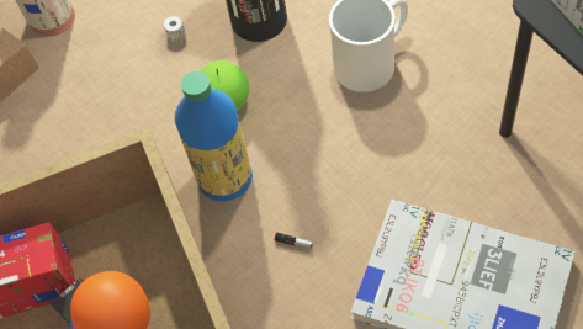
For the bottle at <212, 138> and the point at <86, 109>, which is farther from the camera?
point at <86, 109>
What's the range from the camera to the mug at <365, 25>, in mm?
1206
How far into the scene is the point at <83, 174>, counting from the camera, in mm?
1060
Give the depth of the point at <382, 141> relative to the camera. (in mm)
1162
